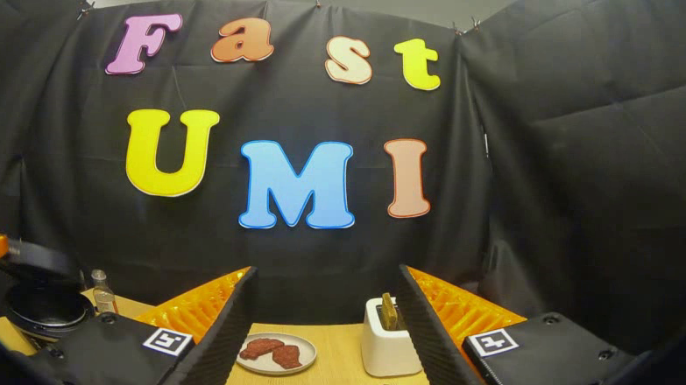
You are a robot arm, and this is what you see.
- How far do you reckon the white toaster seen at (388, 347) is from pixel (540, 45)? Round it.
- 116 cm
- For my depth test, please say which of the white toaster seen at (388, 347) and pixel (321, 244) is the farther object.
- Pixel (321, 244)
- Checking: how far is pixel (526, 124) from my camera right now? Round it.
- 79 cm
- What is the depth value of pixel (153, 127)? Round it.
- 72 cm
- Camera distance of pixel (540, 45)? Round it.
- 71 cm
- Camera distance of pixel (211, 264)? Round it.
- 75 cm
